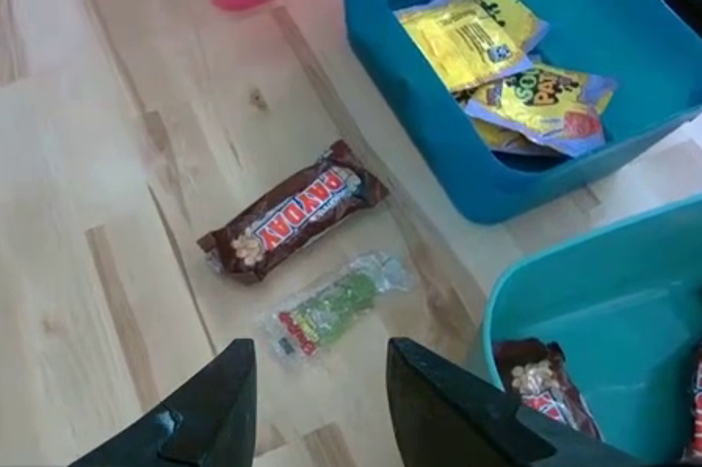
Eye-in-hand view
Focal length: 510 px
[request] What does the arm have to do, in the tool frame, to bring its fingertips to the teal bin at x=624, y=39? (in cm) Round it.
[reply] The gripper should go 17 cm to the right, 8 cm up and 21 cm forward.
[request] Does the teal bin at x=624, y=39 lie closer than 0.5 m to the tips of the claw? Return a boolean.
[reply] True
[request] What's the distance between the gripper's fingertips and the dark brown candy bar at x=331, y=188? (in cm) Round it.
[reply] 18 cm from the fingertips.
